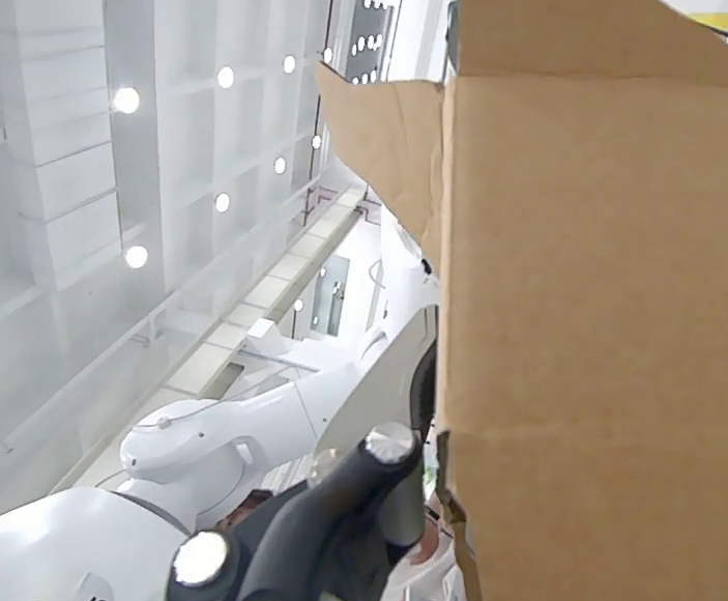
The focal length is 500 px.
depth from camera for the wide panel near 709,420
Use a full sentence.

The distance from the camera to the wide panel near 709,420 is 0.06 m.

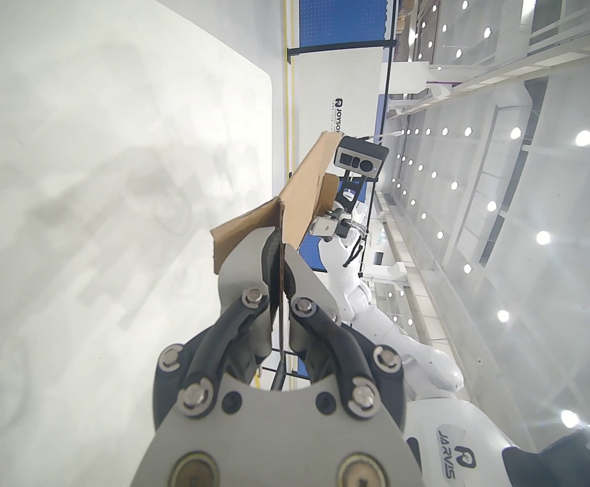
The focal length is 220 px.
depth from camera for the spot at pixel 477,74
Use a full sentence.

The distance from the camera to the spot at pixel 477,74 is 3.71 m.

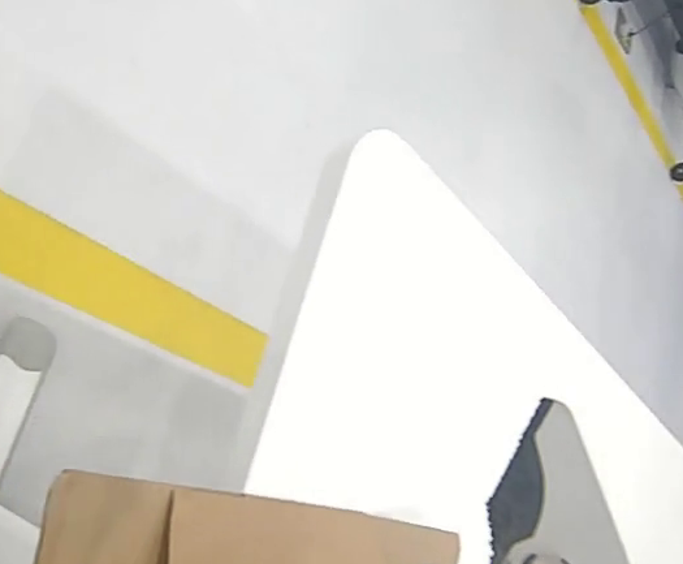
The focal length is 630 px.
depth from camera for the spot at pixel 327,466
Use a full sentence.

The distance from the camera to the spot at pixel 327,466 is 0.27 m.

